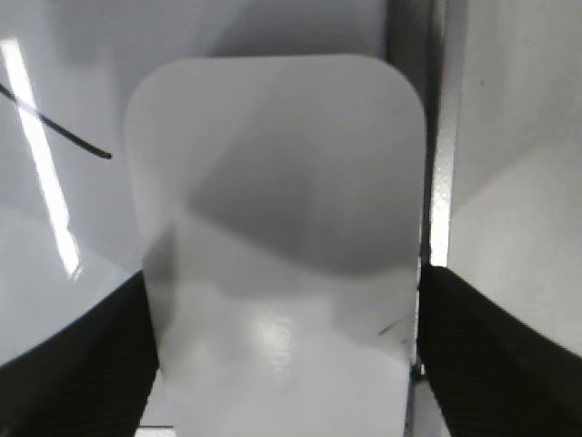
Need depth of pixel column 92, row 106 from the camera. 11.8 cm
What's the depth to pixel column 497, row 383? 8.0 cm
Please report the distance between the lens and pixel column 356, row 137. 9.0 cm
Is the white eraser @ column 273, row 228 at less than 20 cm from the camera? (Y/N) Y
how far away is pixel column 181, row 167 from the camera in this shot 9.4 cm
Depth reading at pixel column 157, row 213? 9.8 cm
